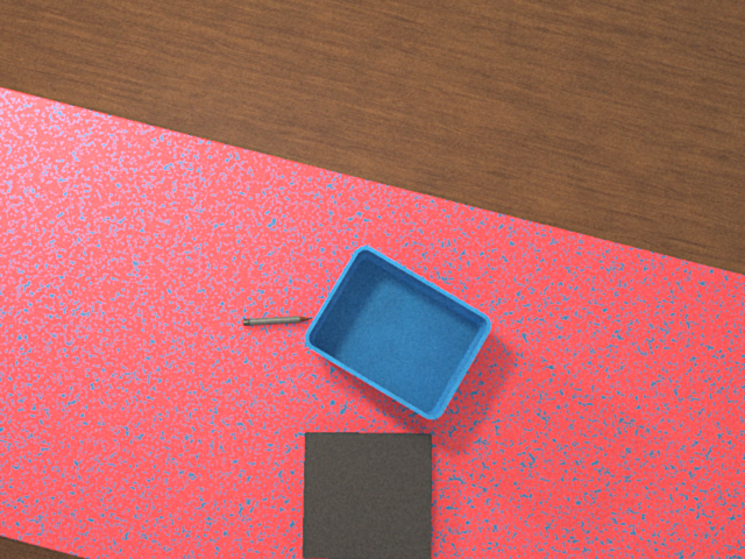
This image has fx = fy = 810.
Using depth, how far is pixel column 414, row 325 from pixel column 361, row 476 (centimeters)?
20.7 centimetres
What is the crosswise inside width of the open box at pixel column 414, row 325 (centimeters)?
13.4 centimetres
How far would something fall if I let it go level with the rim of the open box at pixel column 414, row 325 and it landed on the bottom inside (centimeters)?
9.1 centimetres
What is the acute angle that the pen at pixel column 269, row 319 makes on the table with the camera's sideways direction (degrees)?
3 degrees
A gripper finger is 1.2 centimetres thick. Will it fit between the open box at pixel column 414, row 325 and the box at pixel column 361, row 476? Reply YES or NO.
YES
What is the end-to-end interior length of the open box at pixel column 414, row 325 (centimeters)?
18.1 centimetres
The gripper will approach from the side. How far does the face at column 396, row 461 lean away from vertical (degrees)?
90 degrees
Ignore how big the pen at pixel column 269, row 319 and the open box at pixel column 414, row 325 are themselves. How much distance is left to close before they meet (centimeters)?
1.1 centimetres
